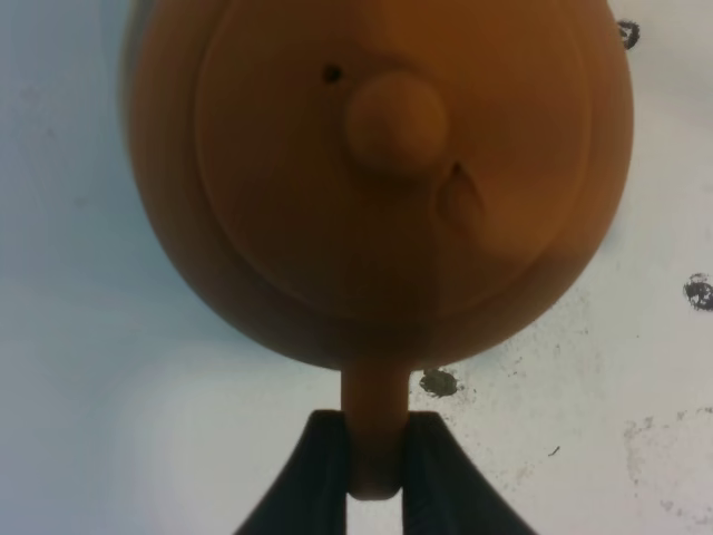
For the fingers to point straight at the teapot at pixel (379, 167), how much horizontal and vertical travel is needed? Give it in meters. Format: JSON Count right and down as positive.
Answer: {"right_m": 0.00, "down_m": -0.05}
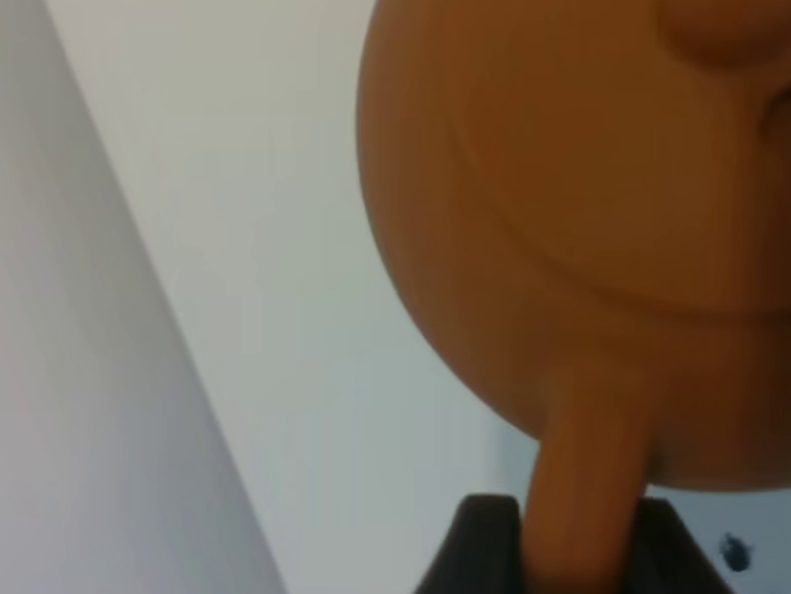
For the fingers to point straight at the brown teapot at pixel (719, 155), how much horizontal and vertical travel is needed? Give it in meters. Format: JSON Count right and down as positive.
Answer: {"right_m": 0.01, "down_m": -0.05}
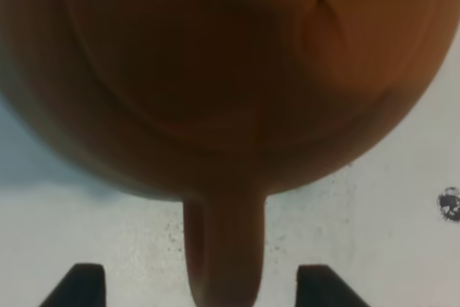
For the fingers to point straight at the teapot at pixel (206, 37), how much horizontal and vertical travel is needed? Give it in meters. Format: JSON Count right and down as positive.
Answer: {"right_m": 0.00, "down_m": -0.05}
